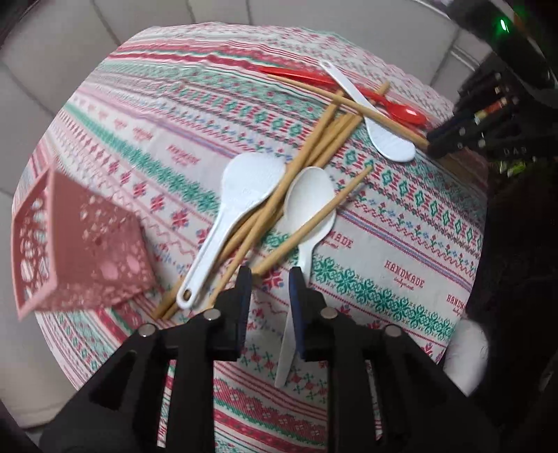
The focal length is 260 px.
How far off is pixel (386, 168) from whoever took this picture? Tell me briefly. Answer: Maybe 18.2 centimetres.
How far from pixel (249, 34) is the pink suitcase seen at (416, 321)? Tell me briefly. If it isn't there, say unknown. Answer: unknown
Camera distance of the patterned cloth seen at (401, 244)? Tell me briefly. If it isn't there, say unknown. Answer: Close to 16.3 centimetres.
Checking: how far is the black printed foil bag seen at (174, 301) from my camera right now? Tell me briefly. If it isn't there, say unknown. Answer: unknown
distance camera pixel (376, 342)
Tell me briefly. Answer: I'd estimate 6.5 centimetres.
